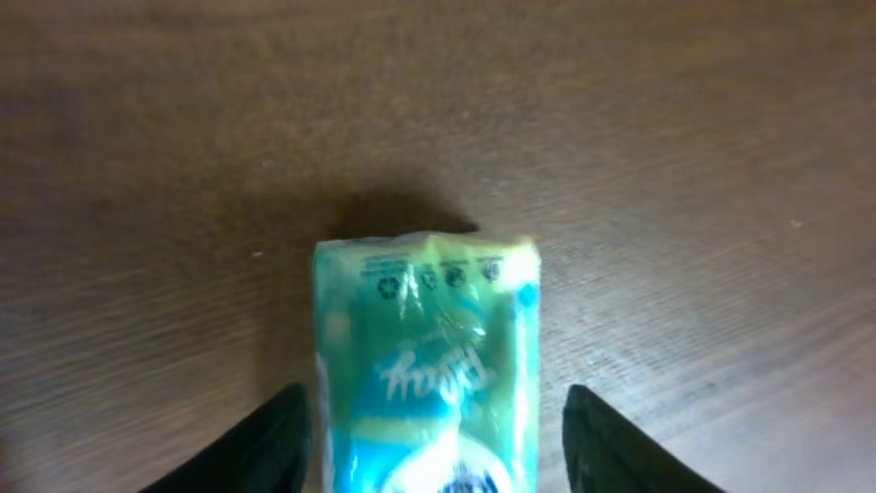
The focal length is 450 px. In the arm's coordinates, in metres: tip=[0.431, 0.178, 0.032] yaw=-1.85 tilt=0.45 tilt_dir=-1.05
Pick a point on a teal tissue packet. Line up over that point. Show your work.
Teal tissue packet: pixel (427, 295)
Spot straight below the gripper: (433, 407)
Gap right in the picture ≈ -0.002 m
Gap up in the picture ≈ 0.025 m
Picture right, in the arm's axes = (cos(yaw), sin(yaw)) = (cos(-1.85), sin(-1.85)) = (-0.276, -0.961)
Picture up, in the arm's axes = (-sin(yaw), cos(yaw)) = (0.961, -0.276)
Move = gap right * picture right + gap up * picture up = -0.002 * (-0.276, -0.961) + 0.025 * (0.961, -0.276) = (0.025, -0.005) m
Target = tip + move = (0.431, 0.178) + (0.025, -0.005) = (0.456, 0.173) m
Distance to move = sqrt(0.025^2 + (-0.005)^2) = 0.025 m
Lined up before the move (within 0.02 m)? 0.025 >= 0.02, so no
